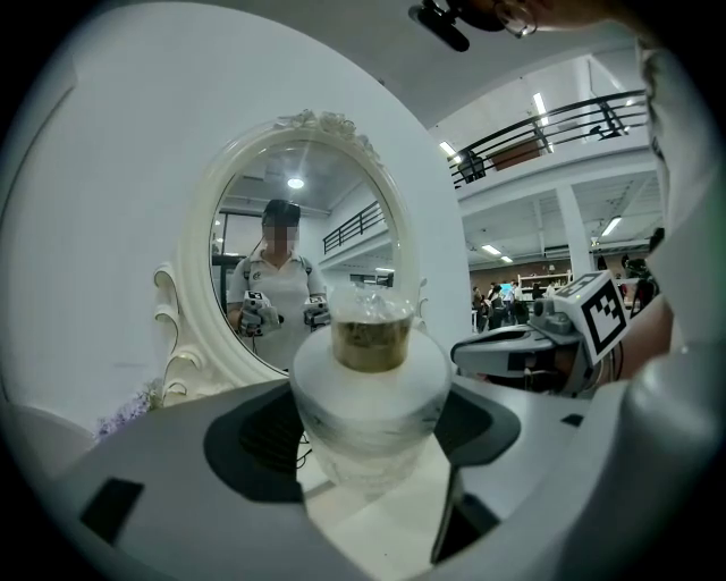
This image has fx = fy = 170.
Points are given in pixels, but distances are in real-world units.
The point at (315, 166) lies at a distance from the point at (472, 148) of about 139.4 inches.
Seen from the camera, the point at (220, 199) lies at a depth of 9.0 inches.
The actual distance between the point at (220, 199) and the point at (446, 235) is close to 31.8 inches.
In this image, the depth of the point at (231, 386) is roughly 8.4 inches.
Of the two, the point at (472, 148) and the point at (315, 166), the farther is the point at (472, 148).
